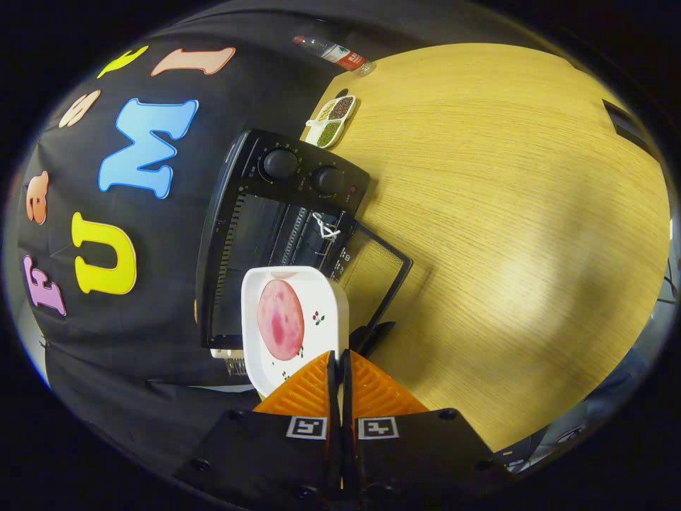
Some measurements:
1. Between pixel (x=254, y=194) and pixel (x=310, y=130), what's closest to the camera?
pixel (x=254, y=194)
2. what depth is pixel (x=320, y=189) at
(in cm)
25.3 centimeters
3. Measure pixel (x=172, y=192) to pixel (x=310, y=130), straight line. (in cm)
43.7 centimeters
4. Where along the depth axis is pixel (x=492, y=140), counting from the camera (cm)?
18.2 centimeters
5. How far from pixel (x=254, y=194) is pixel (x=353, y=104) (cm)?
32.1 centimeters
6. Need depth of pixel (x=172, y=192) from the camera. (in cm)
52.2 centimeters
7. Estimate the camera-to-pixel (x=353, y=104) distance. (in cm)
36.3 centimeters
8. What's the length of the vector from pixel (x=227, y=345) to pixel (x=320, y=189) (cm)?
28.1 centimeters
